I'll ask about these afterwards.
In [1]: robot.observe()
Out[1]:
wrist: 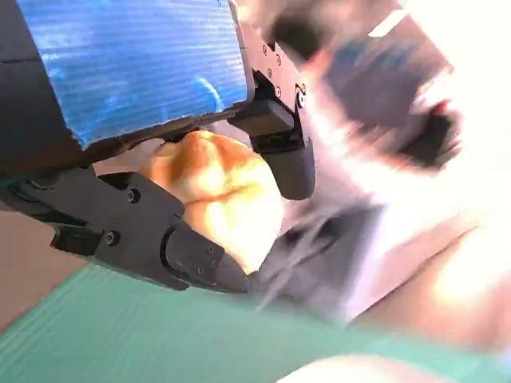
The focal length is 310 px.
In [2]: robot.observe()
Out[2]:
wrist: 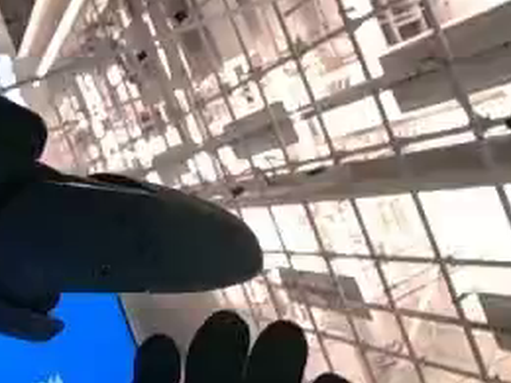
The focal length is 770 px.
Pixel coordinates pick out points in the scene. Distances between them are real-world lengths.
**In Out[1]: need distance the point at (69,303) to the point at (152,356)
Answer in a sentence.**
The vector from the point at (69,303) to the point at (152,356) has a length of 108 mm.

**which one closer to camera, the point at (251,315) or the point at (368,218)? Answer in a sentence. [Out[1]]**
Between the point at (251,315) and the point at (368,218), the one more in the foreground is the point at (251,315).

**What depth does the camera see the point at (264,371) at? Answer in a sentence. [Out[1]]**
Along the camera's viewing axis, the point at (264,371) is 290 mm out.

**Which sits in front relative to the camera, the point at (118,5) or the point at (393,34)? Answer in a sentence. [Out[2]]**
Of the point at (118,5) and the point at (393,34), the lower depth value goes to the point at (393,34).

